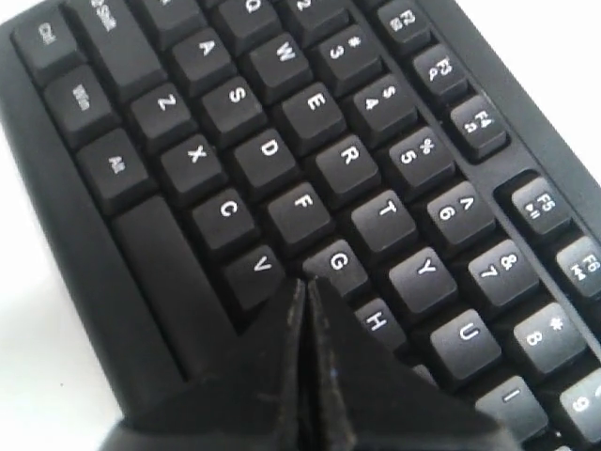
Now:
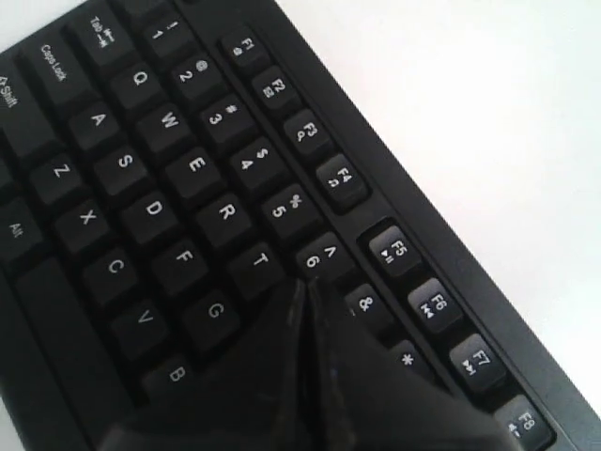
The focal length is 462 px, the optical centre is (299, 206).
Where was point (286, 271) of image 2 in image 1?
[415, 222]
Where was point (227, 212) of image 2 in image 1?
[350, 156]
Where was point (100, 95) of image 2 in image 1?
[208, 22]
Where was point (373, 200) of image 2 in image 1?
[512, 149]
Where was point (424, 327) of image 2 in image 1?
[575, 290]
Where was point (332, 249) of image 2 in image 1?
[470, 200]
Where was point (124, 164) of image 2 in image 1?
[236, 99]
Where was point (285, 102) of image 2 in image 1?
[415, 36]
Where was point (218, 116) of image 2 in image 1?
[339, 48]
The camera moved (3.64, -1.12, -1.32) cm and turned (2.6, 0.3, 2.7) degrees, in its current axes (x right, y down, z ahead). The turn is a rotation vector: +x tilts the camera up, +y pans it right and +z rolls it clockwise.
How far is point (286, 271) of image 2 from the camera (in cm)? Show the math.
Match in image 1: (415, 222)
Lens distortion: small
Corrected for the turn = (415, 222) rotated by (-2.6, -0.3, -2.7) degrees = (414, 238)
Parallax in x = 414 - 286 = 128 px
Pixels from centre = 414 - 299 = 115 px
Depth = (focal length * move right - pixels from centre * move ahead) / parallax = (462 * 3.64 - 115 * (-1.32)) / 128 = (1681.68 - (-151.8)) / 128 = 1833.48 / 128 = 14.3 cm
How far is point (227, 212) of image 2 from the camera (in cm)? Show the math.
Match in image 1: (350, 156)
Lens distortion: small
Corrected for the turn = (350, 156) rotated by (-2.6, -0.3, -2.7) degrees = (345, 175)
Parallax in x = 345 - 227 = 118 px
Pixels from centre = 345 - 299 = 46 px
Depth = (focal length * move right - pixels from centre * move ahead) / parallax = (462 * 3.64 - 46 * (-1.32)) / 118 = (1681.68 - (-60.72)) / 118 = 1742.4 / 118 = 14.8 cm
